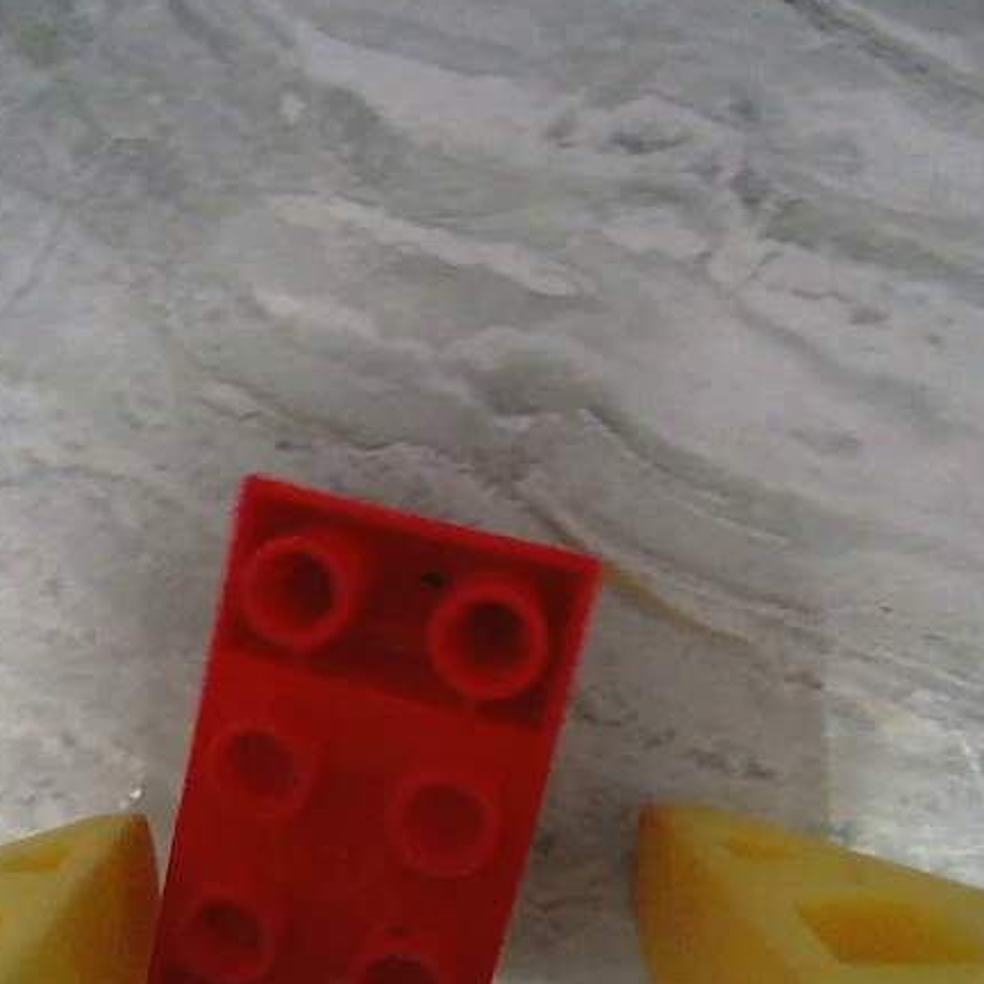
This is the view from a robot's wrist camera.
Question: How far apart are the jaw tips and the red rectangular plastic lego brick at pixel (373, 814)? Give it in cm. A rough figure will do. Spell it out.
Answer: Two centimetres.

